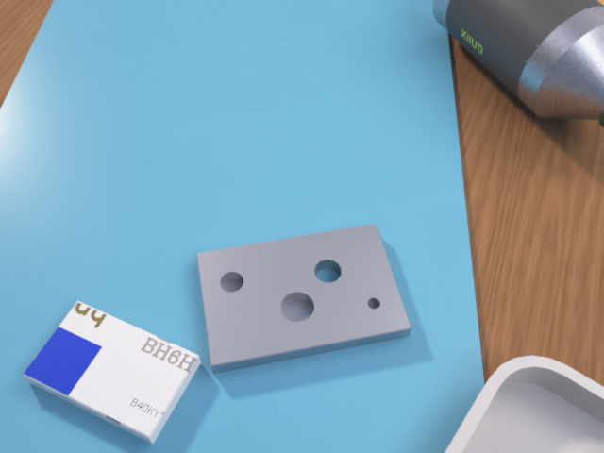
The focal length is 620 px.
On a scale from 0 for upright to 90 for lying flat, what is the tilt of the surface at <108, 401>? 90°
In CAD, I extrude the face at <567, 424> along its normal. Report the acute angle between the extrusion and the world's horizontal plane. 90°
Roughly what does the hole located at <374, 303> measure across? 0.6 cm
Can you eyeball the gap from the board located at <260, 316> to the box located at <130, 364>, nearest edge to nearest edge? 0.5 cm
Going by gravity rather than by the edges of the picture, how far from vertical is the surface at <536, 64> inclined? 21°
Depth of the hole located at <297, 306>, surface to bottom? 0.7 cm
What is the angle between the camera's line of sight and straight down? 35°
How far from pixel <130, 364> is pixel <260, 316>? 6.5 cm
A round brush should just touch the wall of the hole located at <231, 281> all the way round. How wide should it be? 1.2 cm
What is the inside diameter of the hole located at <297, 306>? 1.7 cm
